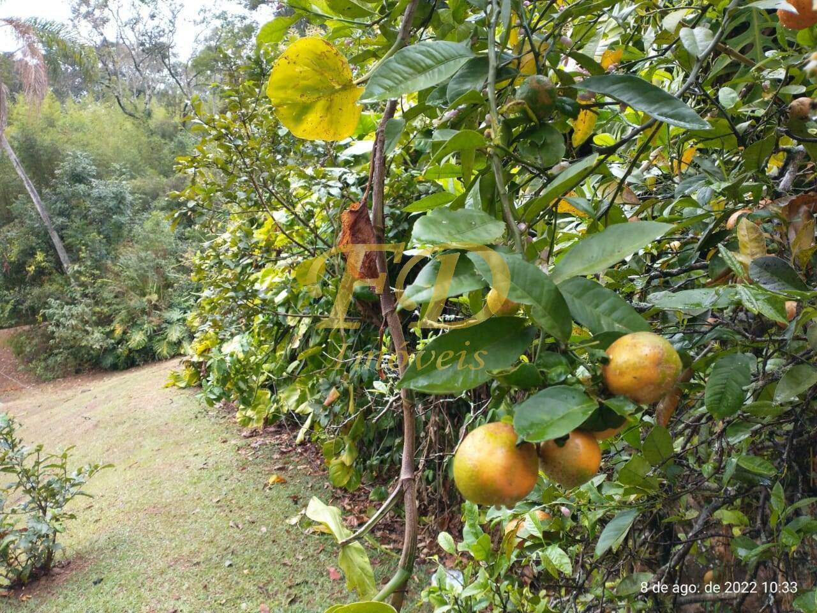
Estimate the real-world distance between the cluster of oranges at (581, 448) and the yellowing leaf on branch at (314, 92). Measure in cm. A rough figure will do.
about 46 cm

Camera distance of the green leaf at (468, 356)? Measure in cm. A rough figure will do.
about 48 cm

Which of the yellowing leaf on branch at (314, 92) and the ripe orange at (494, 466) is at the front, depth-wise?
the ripe orange

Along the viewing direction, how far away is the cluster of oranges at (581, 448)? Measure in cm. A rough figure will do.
about 47 cm

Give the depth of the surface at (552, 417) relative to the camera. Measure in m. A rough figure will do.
about 0.44 m

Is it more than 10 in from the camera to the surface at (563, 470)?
yes

